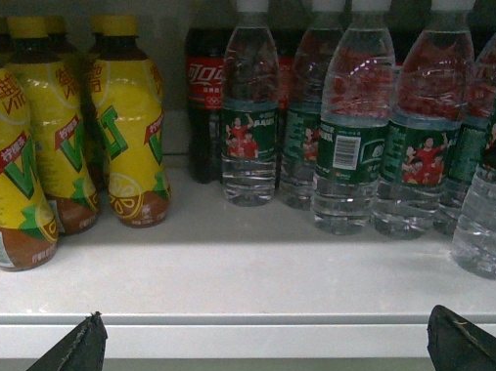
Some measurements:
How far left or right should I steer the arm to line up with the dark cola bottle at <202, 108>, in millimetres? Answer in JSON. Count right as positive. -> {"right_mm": -37}
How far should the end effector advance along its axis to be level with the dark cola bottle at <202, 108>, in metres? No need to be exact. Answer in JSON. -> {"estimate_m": 0.42}
